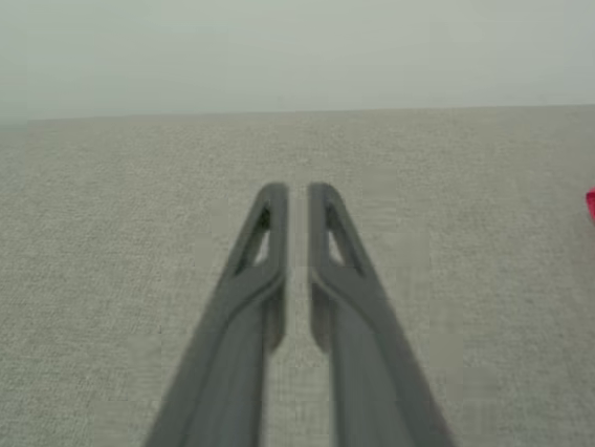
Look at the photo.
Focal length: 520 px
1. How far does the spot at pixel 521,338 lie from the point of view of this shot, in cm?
The depth is 24.3 centimeters.
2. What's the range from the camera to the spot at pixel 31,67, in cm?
I'd estimate 67.0 centimeters.
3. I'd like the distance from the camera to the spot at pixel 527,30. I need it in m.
It's 0.568 meters away.
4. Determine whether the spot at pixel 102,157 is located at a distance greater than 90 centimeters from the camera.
No.
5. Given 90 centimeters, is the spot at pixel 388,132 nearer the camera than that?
Yes.
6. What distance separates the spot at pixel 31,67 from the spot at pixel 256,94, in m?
Roughly 0.311 meters in a straight line.
